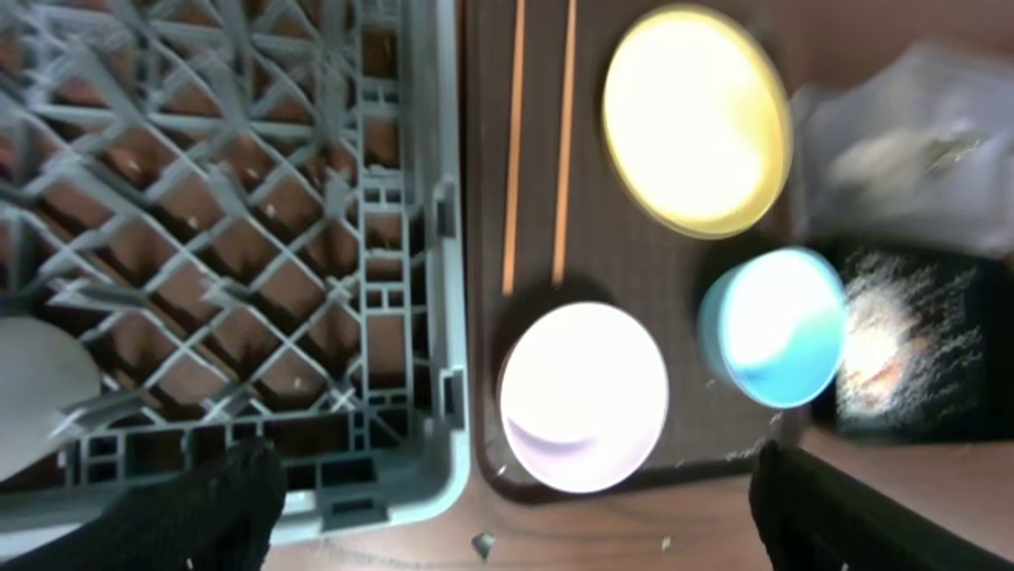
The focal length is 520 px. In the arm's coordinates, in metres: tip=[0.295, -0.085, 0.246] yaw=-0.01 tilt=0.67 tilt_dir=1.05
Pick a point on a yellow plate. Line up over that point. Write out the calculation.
Yellow plate: pixel (694, 108)
Spot straight below the gripper: (369, 380)
Gap right in the picture: about 0.260 m
Gap up in the picture: about 0.224 m
Picture right, in the arm's axes = (cos(yaw), sin(yaw)) = (cos(-0.01), sin(-0.01)) = (1.000, -0.010)
Picture up, in the arm's axes = (-sin(yaw), cos(yaw)) = (0.010, 1.000)
Move = gap right * picture right + gap up * picture up = 0.260 * (1.000, -0.010) + 0.224 * (0.010, 1.000) = (0.262, 0.221) m
New position = tip + move = (0.295, -0.085) + (0.262, 0.221) = (0.557, 0.136) m
Distance to move = sqrt(0.262^2 + 0.221^2) = 0.343 m
Lined up to begin with (within 0.02 m)? 0.343 >= 0.02, so no
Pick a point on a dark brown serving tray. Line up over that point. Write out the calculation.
Dark brown serving tray: pixel (642, 268)
Spot straight below the gripper: (369, 380)
Gap right in the picture: about 0.207 m
Gap up in the picture: about 0.083 m
Picture right, in the arm's axes = (cos(yaw), sin(yaw)) = (cos(-0.01), sin(-0.01)) = (1.000, -0.010)
Picture up, in the arm's axes = (-sin(yaw), cos(yaw)) = (0.010, 1.000)
Move = gap right * picture right + gap up * picture up = 0.207 * (1.000, -0.010) + 0.083 * (0.010, 1.000) = (0.208, 0.081) m
New position = tip + move = (0.295, -0.085) + (0.208, 0.081) = (0.503, -0.004) m
Distance to move = sqrt(0.208^2 + 0.081^2) = 0.223 m
Lined up to begin with (within 0.02 m)? 0.223 >= 0.02, so no
